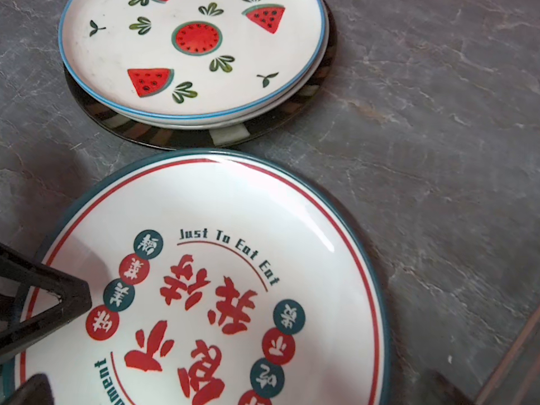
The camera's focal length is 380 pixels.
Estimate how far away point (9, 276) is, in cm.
17.8
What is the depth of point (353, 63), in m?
0.325
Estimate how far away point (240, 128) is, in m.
0.266
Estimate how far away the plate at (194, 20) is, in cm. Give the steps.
True span: about 20.4 cm
Opposite edges: (60, 26), (323, 40)
Span in pixels = sqrt((323 - 60)^2 + (40 - 26)^2) = 263 px
Depth = focal length * true span / span in pixels = 380 * 20.4 / 263 = 29.5 cm
